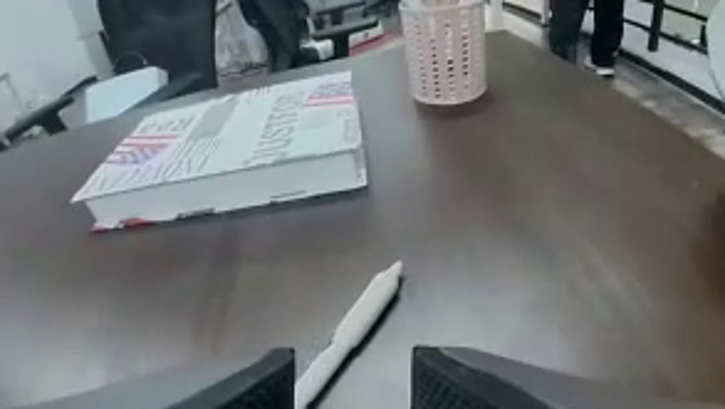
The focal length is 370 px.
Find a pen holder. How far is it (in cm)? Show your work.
Location: (444, 33)
Edges: (407, 49), (483, 49)
Apparent span = 483 - 407 = 76 px
Real span ≈ 7.8 cm
Depth = focal length × real span / apparent span = 370 × 7.8 / 76 = 38.0 cm
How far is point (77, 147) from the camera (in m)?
0.502
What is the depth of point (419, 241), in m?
0.228
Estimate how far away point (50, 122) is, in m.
0.982
